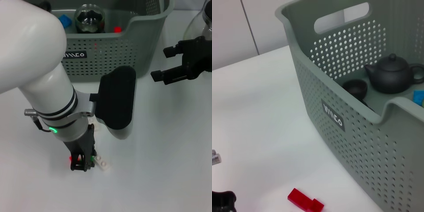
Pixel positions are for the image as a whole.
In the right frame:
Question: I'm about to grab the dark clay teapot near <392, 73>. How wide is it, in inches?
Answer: Probably around 3.7 inches.

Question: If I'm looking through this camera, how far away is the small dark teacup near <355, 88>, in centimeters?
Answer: About 51.0 centimeters.

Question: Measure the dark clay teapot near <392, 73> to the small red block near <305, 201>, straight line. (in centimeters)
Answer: They're about 27.2 centimeters apart.

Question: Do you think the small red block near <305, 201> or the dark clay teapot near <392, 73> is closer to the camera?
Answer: the small red block

